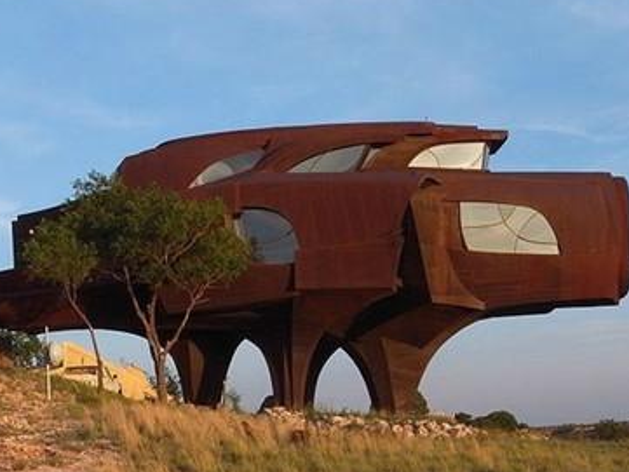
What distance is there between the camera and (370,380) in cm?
4767

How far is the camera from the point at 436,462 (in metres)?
17.2

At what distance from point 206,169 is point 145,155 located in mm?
3456

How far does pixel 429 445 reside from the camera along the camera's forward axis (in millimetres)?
20812

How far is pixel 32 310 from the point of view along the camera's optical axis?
47.8m

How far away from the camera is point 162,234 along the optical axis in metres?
36.0

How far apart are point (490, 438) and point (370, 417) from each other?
7645mm

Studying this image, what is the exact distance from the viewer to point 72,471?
15.1m

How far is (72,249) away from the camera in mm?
36480

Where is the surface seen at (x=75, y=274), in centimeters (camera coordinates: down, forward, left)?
(120, 3680, 740)

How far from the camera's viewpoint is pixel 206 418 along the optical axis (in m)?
23.7

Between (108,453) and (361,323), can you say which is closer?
(108,453)

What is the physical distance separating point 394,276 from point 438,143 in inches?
365

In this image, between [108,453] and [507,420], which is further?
[507,420]

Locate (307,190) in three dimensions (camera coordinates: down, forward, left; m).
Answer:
(-1.62, 42.20, 0.24)

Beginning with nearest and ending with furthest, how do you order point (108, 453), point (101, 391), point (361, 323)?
point (108, 453)
point (101, 391)
point (361, 323)

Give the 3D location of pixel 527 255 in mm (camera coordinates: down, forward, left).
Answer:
(691, 42168, -7719)

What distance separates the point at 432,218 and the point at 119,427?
22.4 metres

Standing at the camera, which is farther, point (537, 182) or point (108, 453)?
point (537, 182)

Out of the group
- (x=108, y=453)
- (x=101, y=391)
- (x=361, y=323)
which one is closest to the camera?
(x=108, y=453)

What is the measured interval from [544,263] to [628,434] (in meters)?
8.01

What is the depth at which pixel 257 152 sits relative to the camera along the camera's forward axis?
49241mm

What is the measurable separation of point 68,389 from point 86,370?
19.2 metres
